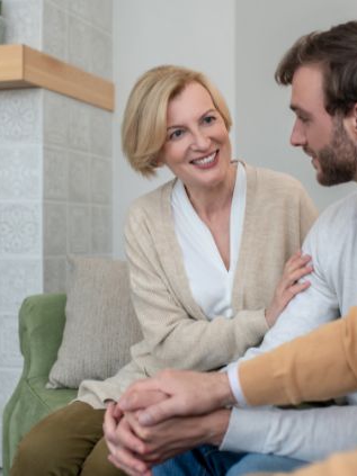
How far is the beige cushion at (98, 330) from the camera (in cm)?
232.4
